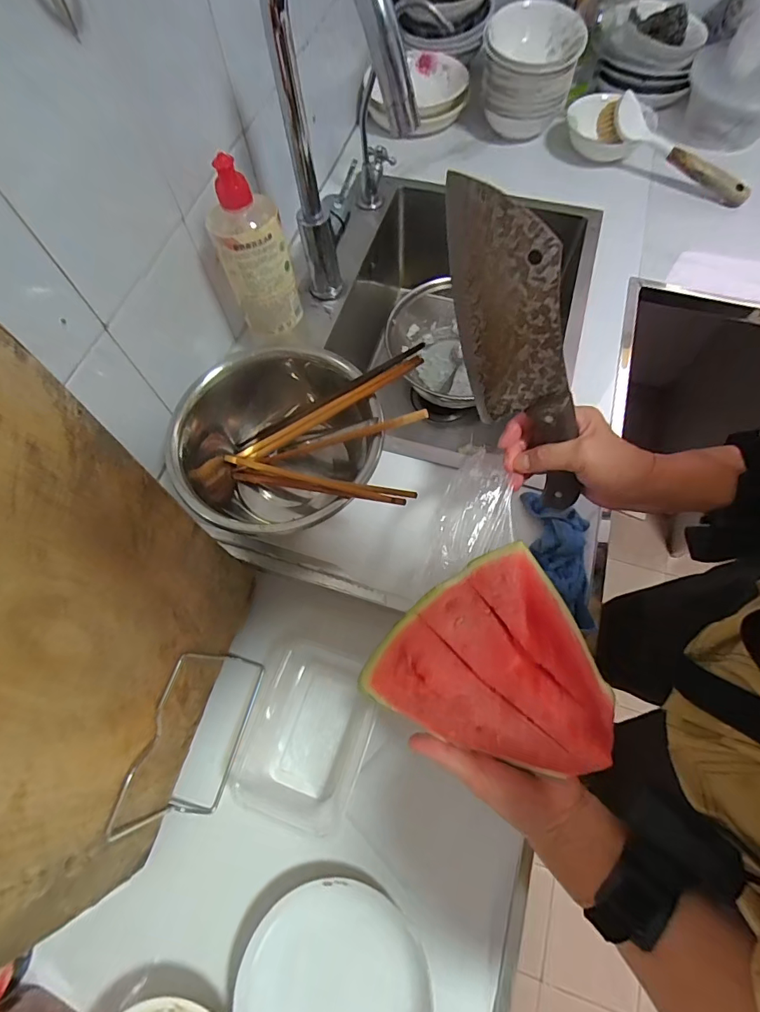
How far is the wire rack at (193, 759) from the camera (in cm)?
45.1
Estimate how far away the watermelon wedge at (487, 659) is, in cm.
30.8
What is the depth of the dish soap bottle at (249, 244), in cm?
49.3
